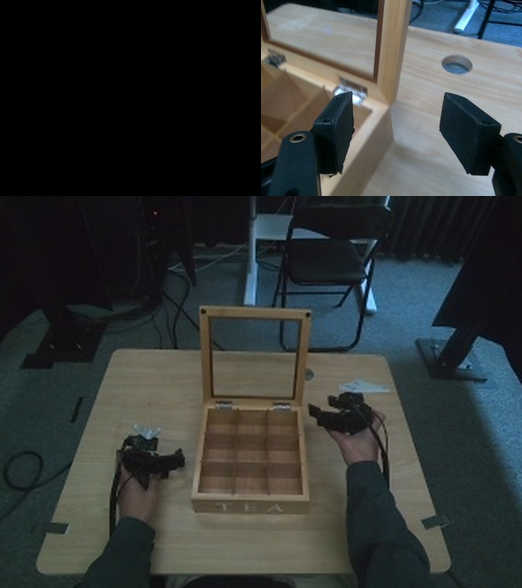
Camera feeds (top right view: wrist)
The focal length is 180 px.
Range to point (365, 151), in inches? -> 6.3 in from the camera.
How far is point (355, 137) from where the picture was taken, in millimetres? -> 155 mm or so.
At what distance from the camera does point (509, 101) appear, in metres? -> It's about 0.257 m away.
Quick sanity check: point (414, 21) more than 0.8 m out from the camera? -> Yes
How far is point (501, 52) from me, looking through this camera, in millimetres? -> About 320 mm.
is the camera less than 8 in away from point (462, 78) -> No
